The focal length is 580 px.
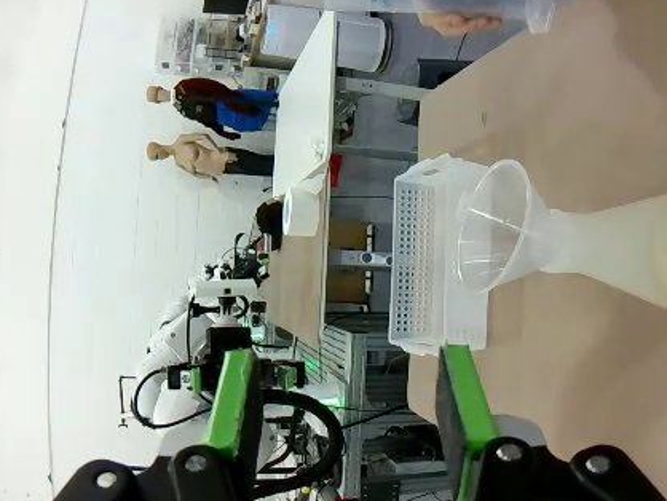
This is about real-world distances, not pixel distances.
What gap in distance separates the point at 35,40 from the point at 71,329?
8.481 feet

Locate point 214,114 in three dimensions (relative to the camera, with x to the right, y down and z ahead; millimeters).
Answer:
(-911, -1043, 4280)

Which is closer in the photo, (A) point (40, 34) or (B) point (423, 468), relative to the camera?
(B) point (423, 468)

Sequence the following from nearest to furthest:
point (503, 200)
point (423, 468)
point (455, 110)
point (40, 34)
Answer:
point (503, 200), point (455, 110), point (423, 468), point (40, 34)

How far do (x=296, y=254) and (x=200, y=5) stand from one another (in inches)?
145.62

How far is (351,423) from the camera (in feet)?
5.989

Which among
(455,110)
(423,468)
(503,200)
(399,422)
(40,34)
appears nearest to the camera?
(503,200)

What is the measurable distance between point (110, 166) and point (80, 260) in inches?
33.57

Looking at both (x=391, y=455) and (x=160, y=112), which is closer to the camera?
(x=391, y=455)

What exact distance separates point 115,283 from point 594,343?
4.681 metres

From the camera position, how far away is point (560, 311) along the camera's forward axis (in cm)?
63.6

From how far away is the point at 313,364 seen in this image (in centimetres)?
227.3

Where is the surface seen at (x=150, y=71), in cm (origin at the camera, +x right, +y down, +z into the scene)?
(-162.0, -158.6, 478.0)

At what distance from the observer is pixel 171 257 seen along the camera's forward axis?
16.024 ft

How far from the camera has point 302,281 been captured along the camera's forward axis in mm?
2049

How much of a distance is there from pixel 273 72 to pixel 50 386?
341.3cm

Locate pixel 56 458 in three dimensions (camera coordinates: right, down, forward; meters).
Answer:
(-2.466, 1.883, 4.539)

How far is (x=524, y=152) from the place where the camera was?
2.409ft

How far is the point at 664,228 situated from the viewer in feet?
1.349

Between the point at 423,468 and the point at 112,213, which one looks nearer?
the point at 423,468

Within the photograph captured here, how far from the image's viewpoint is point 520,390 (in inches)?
27.53

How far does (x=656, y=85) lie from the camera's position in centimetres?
49.4

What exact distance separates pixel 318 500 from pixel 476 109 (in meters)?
1.593
